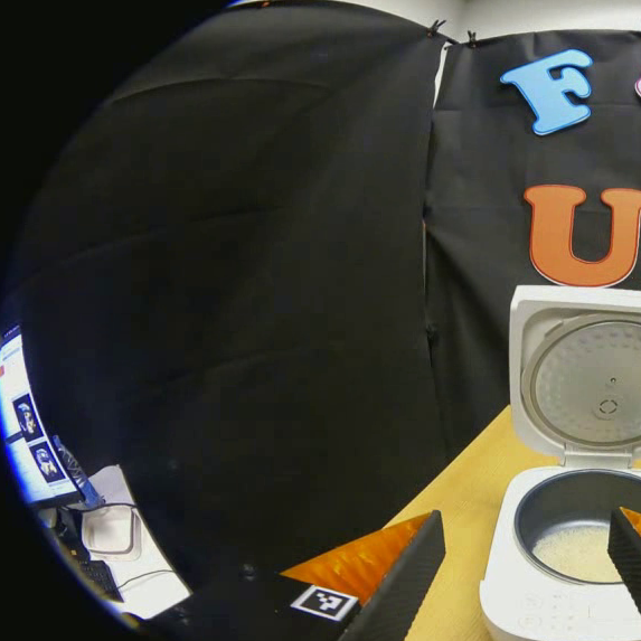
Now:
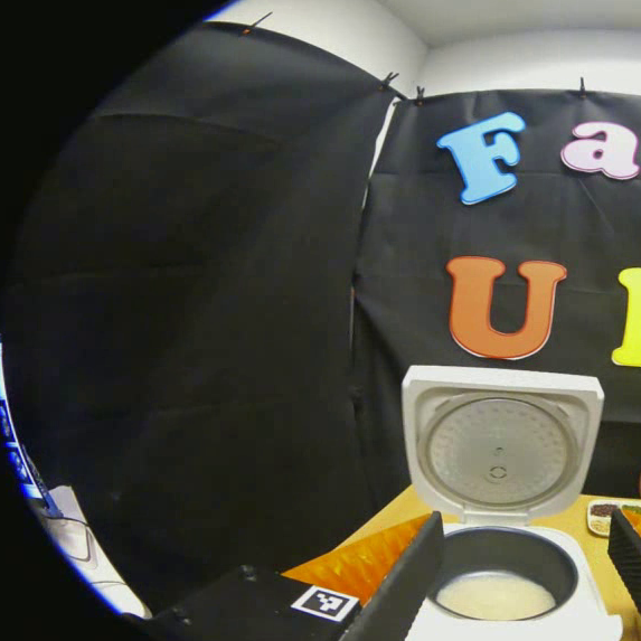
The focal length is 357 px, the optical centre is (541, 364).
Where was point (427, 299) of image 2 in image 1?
[505, 228]
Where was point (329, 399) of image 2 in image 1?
[403, 339]
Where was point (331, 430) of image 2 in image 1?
[406, 370]
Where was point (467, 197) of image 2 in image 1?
[539, 128]
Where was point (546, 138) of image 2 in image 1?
[616, 73]
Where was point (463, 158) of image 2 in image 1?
[530, 91]
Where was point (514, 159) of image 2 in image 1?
[585, 92]
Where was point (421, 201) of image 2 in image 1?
[489, 134]
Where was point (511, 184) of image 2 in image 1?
[585, 114]
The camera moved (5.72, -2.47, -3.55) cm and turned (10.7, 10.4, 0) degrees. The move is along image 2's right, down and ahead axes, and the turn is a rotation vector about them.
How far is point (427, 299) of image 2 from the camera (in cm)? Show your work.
In image 1: (505, 228)
Lens distortion: too large to triangulate
Depth ≈ 89.5 cm
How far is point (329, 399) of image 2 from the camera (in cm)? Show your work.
In image 1: (403, 339)
Lens distortion: too large to triangulate
Depth ≈ 81.8 cm
